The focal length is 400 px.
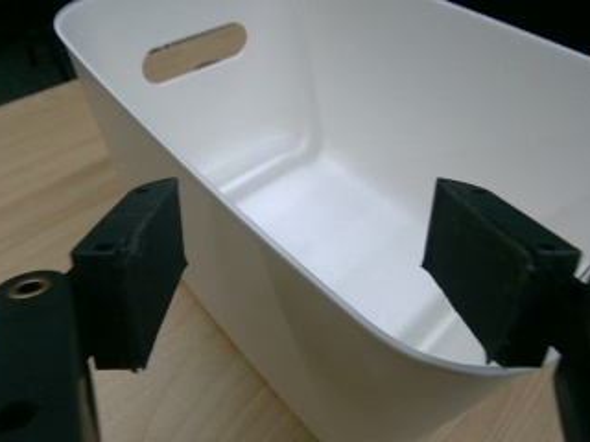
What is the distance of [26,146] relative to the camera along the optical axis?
13.87 inches

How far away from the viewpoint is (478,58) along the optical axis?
0.249 meters

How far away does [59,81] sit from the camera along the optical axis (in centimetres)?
153.2

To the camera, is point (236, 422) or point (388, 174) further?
point (388, 174)

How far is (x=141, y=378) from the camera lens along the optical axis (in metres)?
0.225

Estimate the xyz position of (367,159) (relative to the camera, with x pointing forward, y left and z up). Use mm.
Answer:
(335, -60, 51)

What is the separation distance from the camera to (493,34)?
0.239 m

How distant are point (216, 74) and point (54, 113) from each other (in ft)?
0.673

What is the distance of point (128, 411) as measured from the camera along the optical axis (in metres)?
0.212

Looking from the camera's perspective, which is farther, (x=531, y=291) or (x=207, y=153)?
(x=207, y=153)

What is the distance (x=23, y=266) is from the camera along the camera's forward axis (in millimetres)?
270

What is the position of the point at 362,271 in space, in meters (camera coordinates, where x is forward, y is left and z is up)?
(0.284, -0.047, -0.036)

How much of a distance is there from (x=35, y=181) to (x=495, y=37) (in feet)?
1.162

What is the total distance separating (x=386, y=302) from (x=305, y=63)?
0.205 metres

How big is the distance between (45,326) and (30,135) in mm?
381

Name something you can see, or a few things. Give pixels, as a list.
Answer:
- bin wall (334, 312)

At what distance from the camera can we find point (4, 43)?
1.652 meters

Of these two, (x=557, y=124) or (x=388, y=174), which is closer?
(x=557, y=124)
